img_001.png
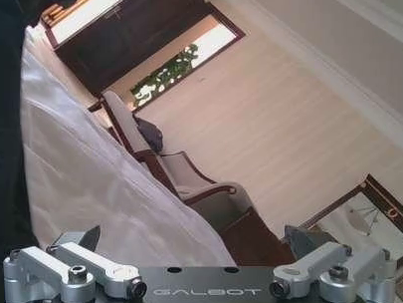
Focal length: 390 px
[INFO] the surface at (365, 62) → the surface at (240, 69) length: 1.48 metres
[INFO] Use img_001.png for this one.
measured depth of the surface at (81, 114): 0.82 metres
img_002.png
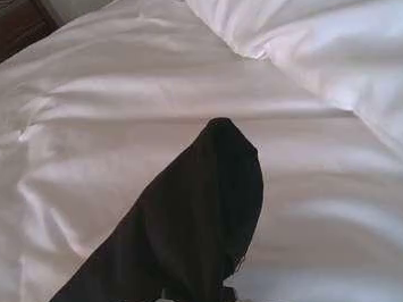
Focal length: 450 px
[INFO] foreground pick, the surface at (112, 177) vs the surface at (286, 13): The surface at (286, 13)
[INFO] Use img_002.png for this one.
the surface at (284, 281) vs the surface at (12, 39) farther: The surface at (12, 39)
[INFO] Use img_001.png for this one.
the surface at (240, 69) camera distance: 4.64 metres
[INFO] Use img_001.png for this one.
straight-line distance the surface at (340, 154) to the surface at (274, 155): 0.62 metres
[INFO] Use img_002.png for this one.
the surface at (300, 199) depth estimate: 0.35 metres
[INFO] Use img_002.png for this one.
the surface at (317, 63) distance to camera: 0.40 metres
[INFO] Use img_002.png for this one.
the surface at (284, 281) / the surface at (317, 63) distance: 0.20 metres
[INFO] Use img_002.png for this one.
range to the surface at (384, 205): 0.31 metres
